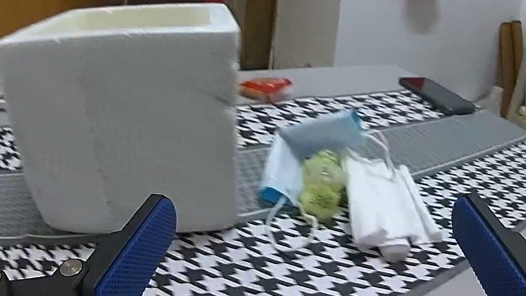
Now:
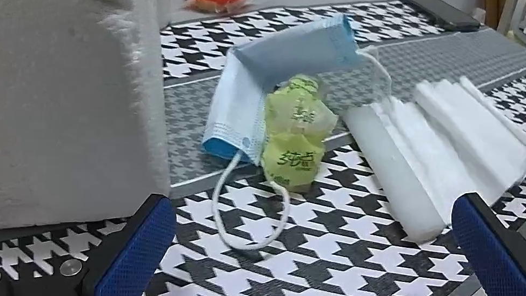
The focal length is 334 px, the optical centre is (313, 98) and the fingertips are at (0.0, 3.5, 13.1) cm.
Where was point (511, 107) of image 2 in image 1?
[488, 172]
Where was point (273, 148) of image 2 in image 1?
[307, 193]
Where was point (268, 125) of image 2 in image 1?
[304, 180]
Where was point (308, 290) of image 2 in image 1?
[325, 276]
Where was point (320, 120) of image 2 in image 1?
[338, 176]
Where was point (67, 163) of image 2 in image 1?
[179, 190]
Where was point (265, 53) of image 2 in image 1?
[302, 135]
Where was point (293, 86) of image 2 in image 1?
[321, 156]
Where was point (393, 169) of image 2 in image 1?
[385, 211]
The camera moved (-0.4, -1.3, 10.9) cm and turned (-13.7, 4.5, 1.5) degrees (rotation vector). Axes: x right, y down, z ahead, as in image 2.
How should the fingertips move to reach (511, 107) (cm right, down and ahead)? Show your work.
Match in image 1: (488, 172)
Lens distortion: large, but it has little effect on this depth
With the camera's turn undone = (488, 172) rotated by (13.7, -4.5, -1.5) degrees = (453, 86)
Parallax in x = 453 - 511 = -58 px
Pixels from centre = 453 - 313 = 140 px
Depth = (focal length × move right - pixels from centre × move ahead) / parallax = (334 × (-0.4) - 140 × 10.9) / (-58) = (-133.6 - 1526) / (-58) = -1659.6 / (-58) = 28.6 cm
Right of the camera ≈ 19.5 cm
Down from the camera ≈ 0.9 cm
Offset = (right, down, depth) - fingertips = (19.5, 0.9, 28.6) - (0.0, 3.5, 13.1) = (19.5, -2.6, 15.5) cm
Would the fingertips close on that exact spot? no
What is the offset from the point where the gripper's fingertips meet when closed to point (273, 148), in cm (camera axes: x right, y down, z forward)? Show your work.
Match in image 1: (307, 193)
Lens distortion: too large to triangulate
Depth by eye ≈ 17.6 cm
Right of the camera = (x - centre x) × depth / focal length = (273 - 313) × 17.6 / 334 = -2.1 cm
Down from the camera = (y - centre y) × depth / focal length = (148 - 98) × 17.6 / 334 = 2.6 cm
Offset = (right, down, depth) - fingertips = (-2.1, 2.6, 17.6) - (0.0, 3.5, 13.1) = (-2.1, -0.9, 4.5) cm
Would the fingertips close on that exact spot? no
